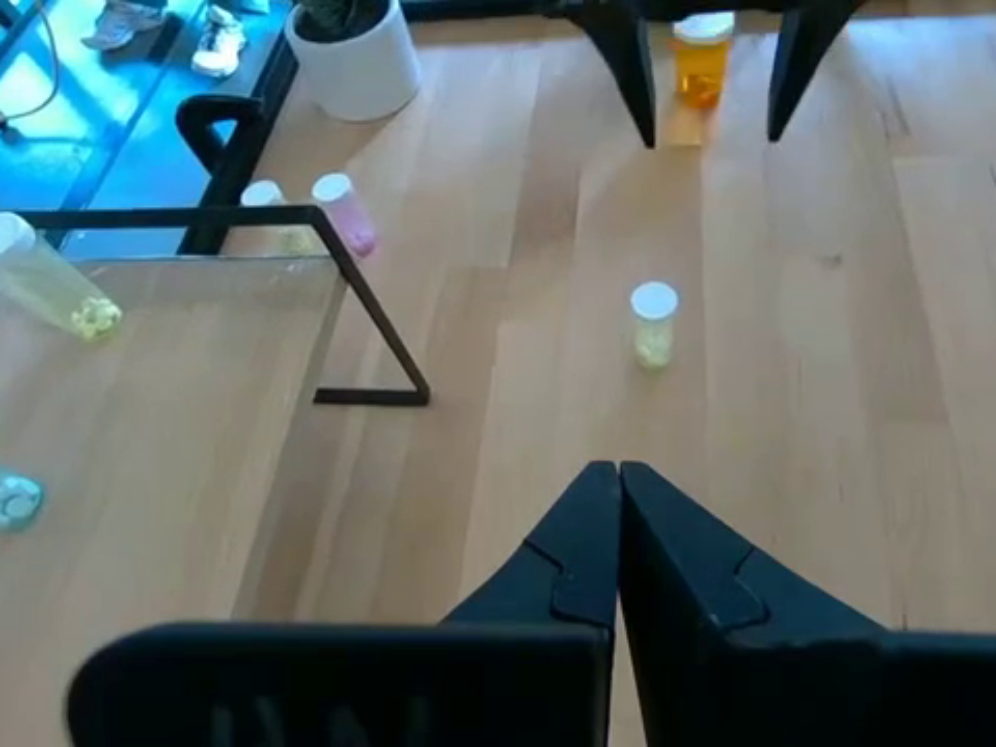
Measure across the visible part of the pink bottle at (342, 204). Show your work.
Physical span ≈ 6.5 cm
Endpoints: (324, 177), (372, 250)
Span in the image = √((372 − 324)² + (250 − 177)²) = 87 px
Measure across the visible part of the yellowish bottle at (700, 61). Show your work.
Physical span ≈ 4.1 cm
Endpoints: (675, 61), (727, 61)
Span in the image = 727 − 675 = 52 px
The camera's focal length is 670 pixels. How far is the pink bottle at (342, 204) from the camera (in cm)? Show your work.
Distance from the camera = focal length × physical span ÷ span in the image = 670 × 6.5 ÷ 87 = 50.1 cm
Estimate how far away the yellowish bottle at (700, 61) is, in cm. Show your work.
Distance from the camera = focal length × physical span ÷ span in the image = 670 × 4.1 ÷ 52 = 52.8 cm
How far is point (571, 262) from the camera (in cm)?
49.2
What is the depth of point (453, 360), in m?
0.462
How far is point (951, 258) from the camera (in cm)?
45.4
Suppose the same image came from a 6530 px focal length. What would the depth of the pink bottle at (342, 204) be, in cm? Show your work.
Distance from the camera = focal length × physical span ÷ span in the image = 6530 × 6.5 ÷ 87 = 487.9 cm
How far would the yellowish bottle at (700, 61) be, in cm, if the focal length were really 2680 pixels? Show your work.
Distance from the camera = focal length × physical span ÷ span in the image = 2680 × 4.1 ÷ 52 = 211.3 cm
